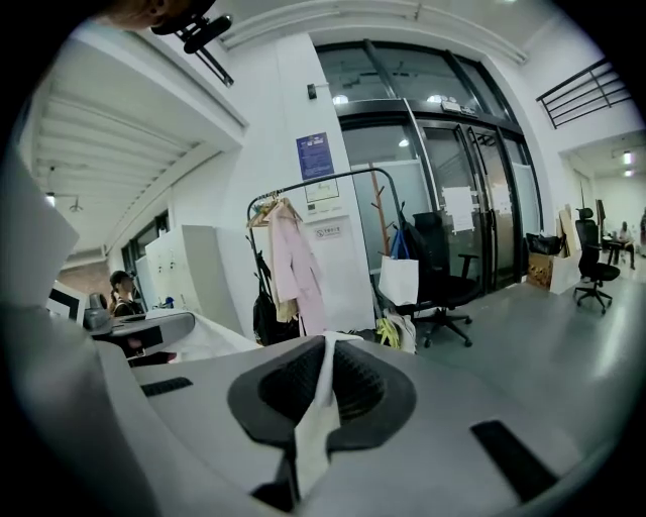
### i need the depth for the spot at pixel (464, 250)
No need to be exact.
The spot at pixel (464, 250) sits about 1.6 meters away.

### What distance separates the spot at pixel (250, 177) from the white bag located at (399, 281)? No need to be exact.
roughly 1.7 meters

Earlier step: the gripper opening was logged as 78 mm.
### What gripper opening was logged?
78 mm

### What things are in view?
Clothes rack, pink garment, bags, office chairs, glass doors, cabinet, posters

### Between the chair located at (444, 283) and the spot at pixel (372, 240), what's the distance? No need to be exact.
Looks like 0.9 meters.

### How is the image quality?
Bright, slightly soft, with fisheye distortion and dark corners

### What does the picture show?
A fisheye view of a bright office with a clothes rack, office chairs, glass doors and a few people in the background.

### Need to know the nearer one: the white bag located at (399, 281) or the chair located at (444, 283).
The white bag is closer to the camera.

